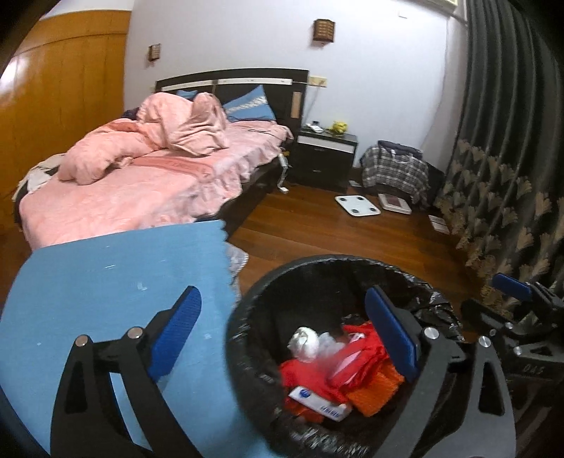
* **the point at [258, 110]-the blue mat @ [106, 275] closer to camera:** The blue mat @ [106, 275].
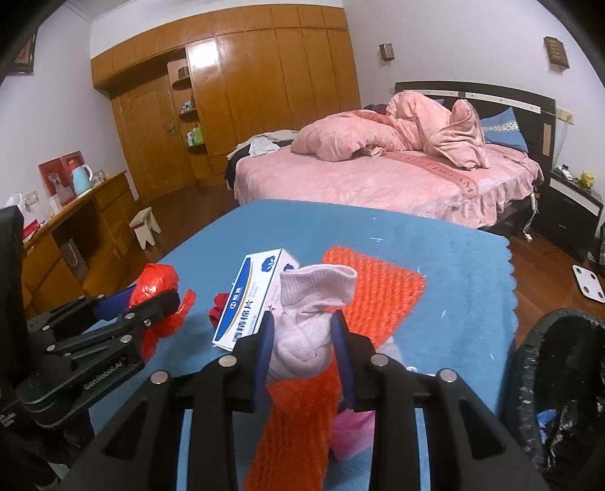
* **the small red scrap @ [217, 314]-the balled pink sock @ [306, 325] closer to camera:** The balled pink sock.
